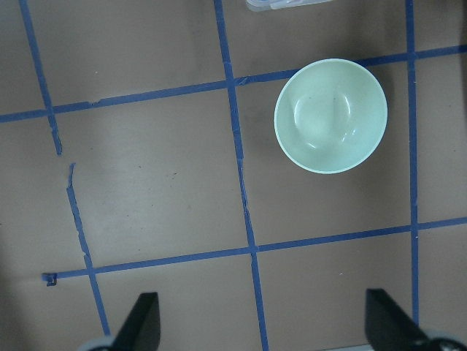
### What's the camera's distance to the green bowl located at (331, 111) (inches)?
17.9 in

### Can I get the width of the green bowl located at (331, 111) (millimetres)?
135 mm

